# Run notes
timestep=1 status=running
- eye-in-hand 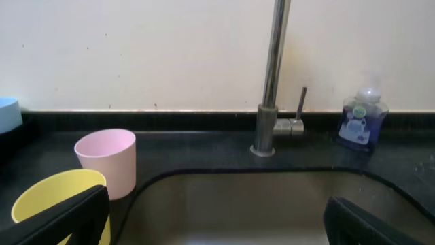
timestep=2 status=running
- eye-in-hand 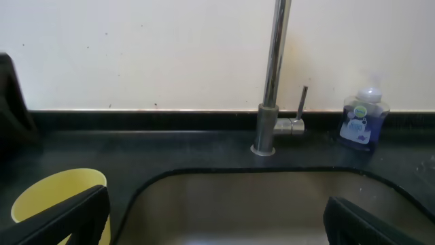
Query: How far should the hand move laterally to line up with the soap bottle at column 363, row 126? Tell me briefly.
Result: Maybe 0.285 m to the right.
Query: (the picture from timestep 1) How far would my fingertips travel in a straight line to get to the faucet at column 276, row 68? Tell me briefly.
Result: About 0.311 m from the faucet at column 276, row 68.
